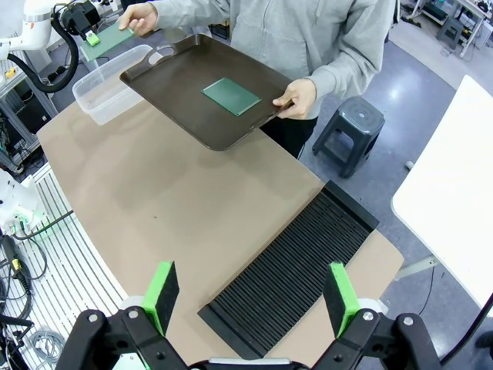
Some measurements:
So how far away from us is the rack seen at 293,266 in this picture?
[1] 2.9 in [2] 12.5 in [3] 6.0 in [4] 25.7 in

[4]

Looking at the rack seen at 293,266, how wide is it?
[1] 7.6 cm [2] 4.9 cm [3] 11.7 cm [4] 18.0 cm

[4]

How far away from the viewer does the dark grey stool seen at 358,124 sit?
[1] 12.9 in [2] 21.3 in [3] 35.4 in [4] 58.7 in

[4]

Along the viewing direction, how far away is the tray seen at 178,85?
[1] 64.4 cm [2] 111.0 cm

[1]

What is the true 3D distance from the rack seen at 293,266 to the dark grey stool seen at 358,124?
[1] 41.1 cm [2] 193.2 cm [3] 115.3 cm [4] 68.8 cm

[3]

